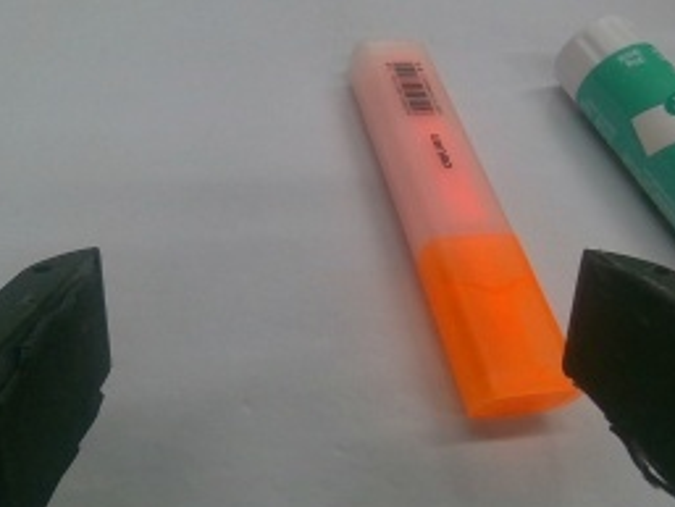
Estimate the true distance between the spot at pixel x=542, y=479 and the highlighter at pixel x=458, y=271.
Approximately 1.8 in.
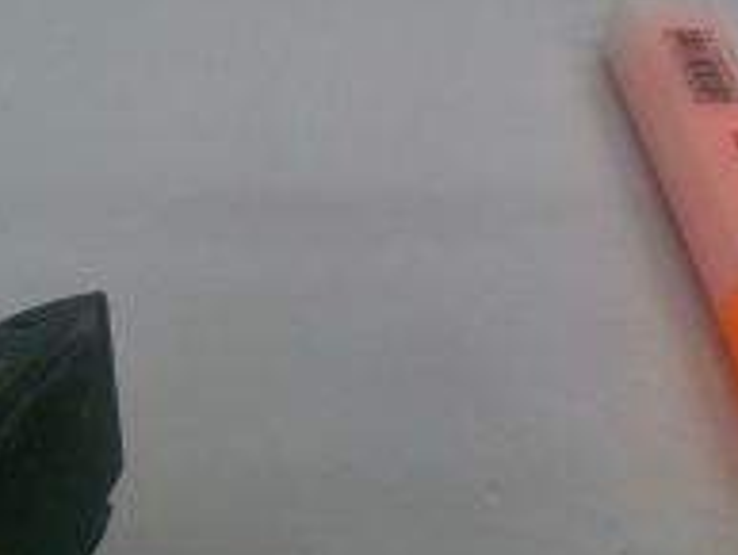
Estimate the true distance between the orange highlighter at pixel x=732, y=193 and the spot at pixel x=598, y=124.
Approximately 1.5 in.
